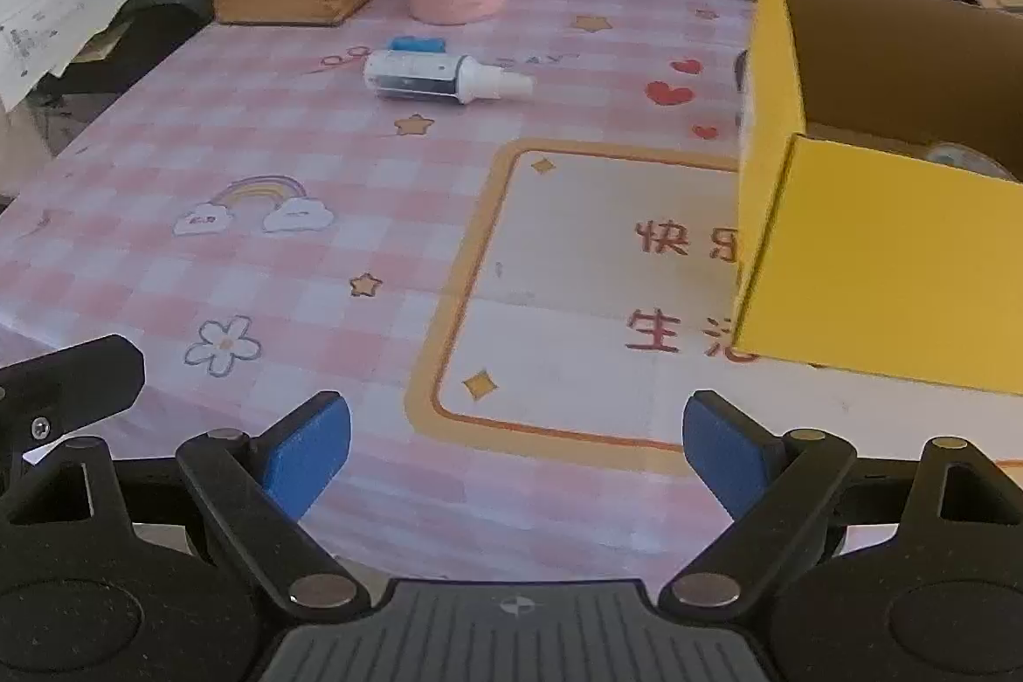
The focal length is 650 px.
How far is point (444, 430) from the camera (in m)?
0.262
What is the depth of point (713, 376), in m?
0.275
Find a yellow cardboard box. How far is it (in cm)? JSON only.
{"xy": [964, 277], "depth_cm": 21.5}
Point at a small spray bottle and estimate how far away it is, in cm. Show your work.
Pixel: (439, 76)
Edges: (364, 68), (533, 87)
Apparent span = √((533 − 364)² + (87 − 68)²) = 170 px
True span ≈ 11.8 cm
Distance from the camera = focal length × true span / apparent span = 650 × 11.8 / 170 = 45.1 cm
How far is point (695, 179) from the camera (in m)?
0.374
